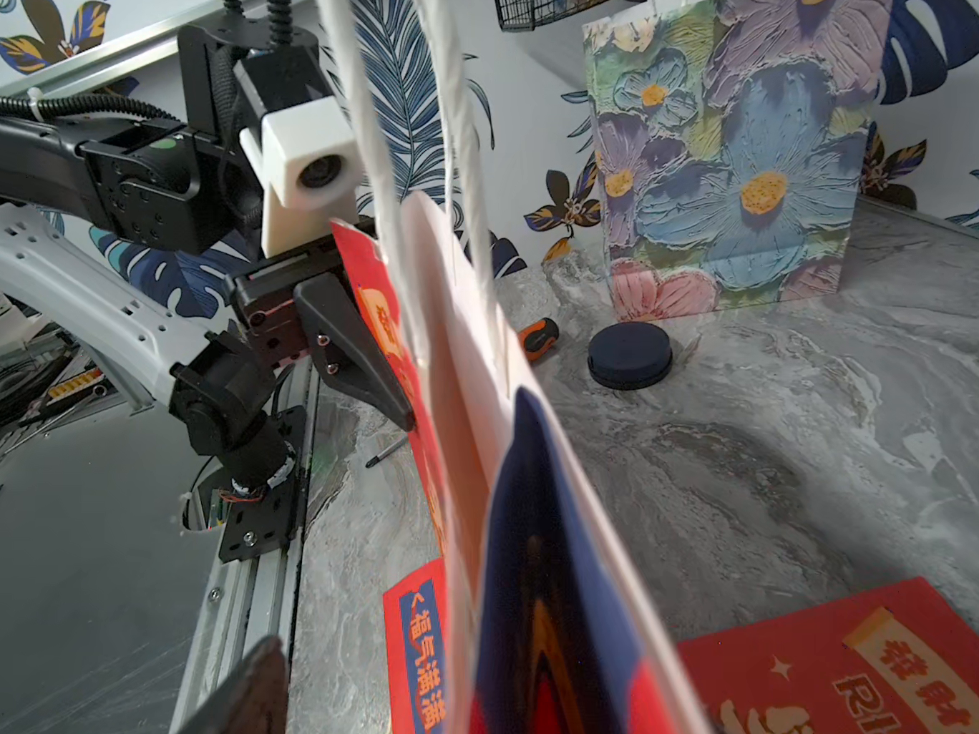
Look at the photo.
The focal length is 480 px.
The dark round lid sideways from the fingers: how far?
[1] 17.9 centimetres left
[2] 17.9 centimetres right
2
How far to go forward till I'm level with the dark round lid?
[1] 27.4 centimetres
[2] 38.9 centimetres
2
